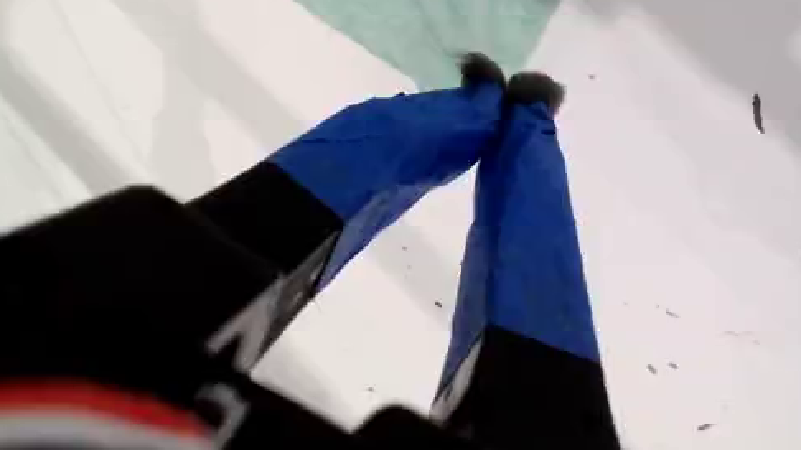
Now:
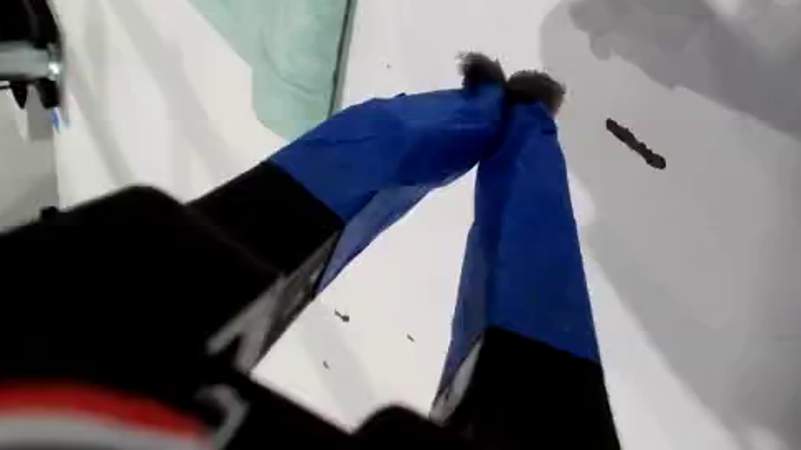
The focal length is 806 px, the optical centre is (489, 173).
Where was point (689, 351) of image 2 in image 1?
out of view
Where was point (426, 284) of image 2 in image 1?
[658, 246]
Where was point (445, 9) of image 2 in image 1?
[776, 37]
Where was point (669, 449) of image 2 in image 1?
out of view
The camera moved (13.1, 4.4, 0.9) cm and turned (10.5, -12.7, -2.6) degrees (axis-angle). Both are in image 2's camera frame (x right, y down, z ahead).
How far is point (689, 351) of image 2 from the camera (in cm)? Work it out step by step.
Match in image 1: out of view, so can't triangulate
Depth ~ 15.5 cm
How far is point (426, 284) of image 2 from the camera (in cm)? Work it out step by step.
Match in image 1: (658, 246)
Lens distortion: small
Corrected for the turn = (658, 246) rotated by (-10.5, 12.7, 2.6) degrees = (860, 425)
Shift in x = 860 - 426 = 434 px
Pixels from centre = 860 - 489 = 371 px
Depth = (focal length * move right - pixels from centre * move ahead) / shift = (806 * 13.1 - 371 * 0.9) / 434 = (10558.6 - 333.9) / 434 = 10224.7 / 434 = 23.6 cm
